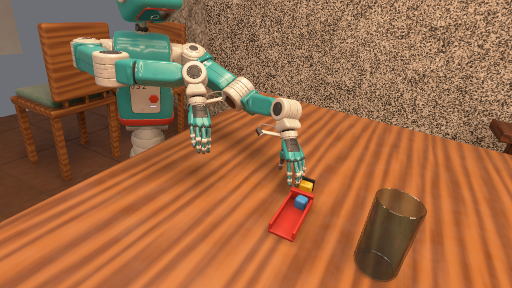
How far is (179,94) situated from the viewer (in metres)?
2.38

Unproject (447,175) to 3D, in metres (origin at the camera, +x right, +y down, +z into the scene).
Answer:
(0.599, 0.099, 0.911)

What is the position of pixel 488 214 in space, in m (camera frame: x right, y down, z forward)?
(0.595, 0.181, 0.745)

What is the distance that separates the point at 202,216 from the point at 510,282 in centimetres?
60.8

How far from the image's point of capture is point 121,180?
0.69 metres

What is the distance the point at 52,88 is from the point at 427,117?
249.6 centimetres

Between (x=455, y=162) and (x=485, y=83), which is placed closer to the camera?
(x=455, y=162)

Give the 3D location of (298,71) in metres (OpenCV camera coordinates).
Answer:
(0.368, -0.628, 2.519)

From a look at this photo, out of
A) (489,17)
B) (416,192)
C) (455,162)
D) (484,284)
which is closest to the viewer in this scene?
(484,284)

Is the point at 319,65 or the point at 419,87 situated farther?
the point at 319,65

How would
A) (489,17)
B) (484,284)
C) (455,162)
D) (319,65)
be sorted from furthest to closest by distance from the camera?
1. (319,65)
2. (489,17)
3. (455,162)
4. (484,284)

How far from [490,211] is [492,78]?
1.67 meters

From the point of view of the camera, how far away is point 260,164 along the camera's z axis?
836 millimetres

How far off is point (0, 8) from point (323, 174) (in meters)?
5.46

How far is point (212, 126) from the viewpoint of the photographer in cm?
103.6

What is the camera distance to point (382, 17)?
2.11 meters

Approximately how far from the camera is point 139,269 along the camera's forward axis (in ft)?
1.58

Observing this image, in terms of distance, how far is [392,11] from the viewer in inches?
81.42

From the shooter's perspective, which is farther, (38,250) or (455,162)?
(455,162)

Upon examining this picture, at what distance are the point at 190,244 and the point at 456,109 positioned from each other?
2.27m

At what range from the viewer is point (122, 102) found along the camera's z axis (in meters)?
0.93

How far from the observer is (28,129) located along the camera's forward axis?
188.6cm

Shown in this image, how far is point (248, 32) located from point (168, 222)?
2313mm
